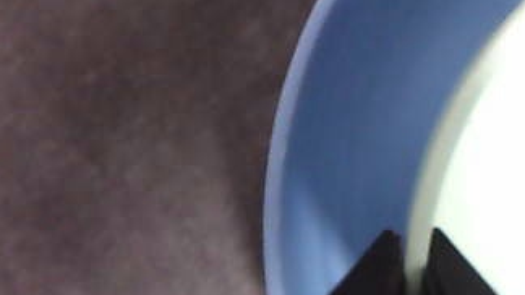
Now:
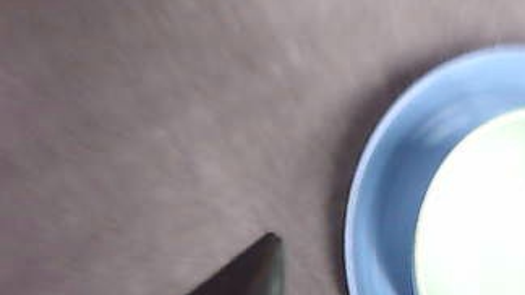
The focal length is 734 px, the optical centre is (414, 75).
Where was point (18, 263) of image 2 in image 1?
out of view
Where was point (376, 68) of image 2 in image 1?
out of view
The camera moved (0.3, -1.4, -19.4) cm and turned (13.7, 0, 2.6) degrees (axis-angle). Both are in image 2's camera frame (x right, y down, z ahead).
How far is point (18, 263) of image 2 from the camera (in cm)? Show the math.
Same point in image 1: out of view, so can't triangulate
Depth by eye: about 31.1 cm
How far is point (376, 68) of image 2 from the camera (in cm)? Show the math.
Same point in image 1: out of view, so can't triangulate
Depth by eye: about 38.9 cm
